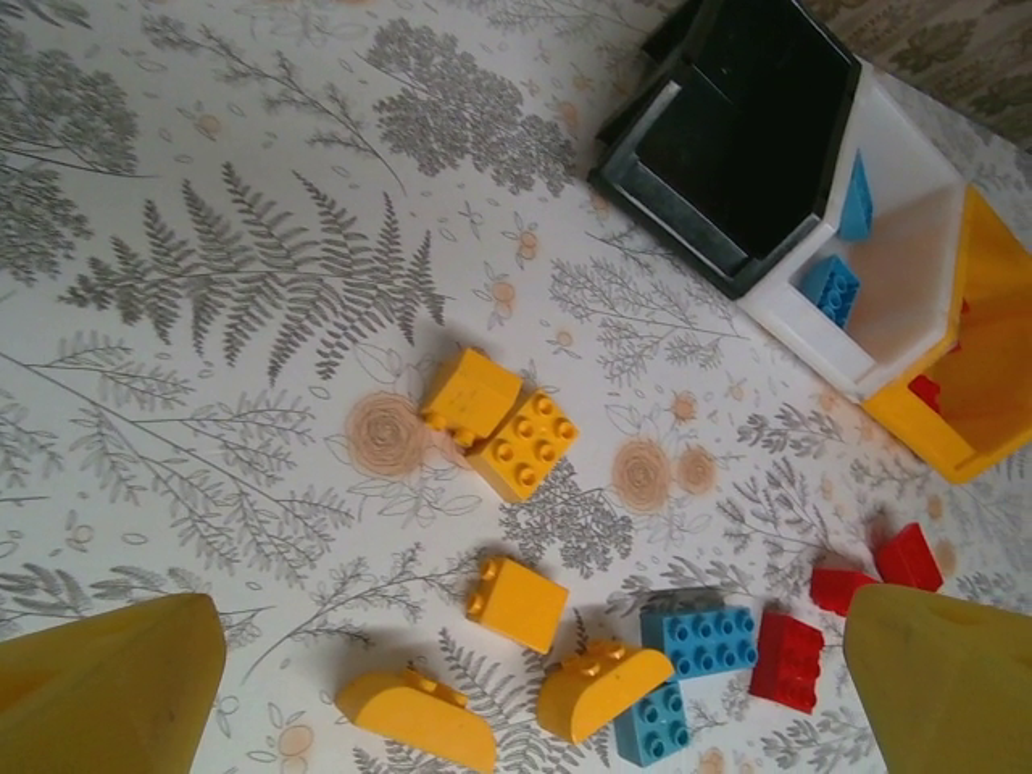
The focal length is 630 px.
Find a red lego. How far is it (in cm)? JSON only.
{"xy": [790, 645], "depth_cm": 36.0}
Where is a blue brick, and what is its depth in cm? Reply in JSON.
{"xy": [858, 213], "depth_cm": 46.0}
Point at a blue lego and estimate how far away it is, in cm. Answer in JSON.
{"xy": [715, 640], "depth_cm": 33.4}
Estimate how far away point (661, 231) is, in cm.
36.4
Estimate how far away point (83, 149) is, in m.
0.253
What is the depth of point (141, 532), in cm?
23.7
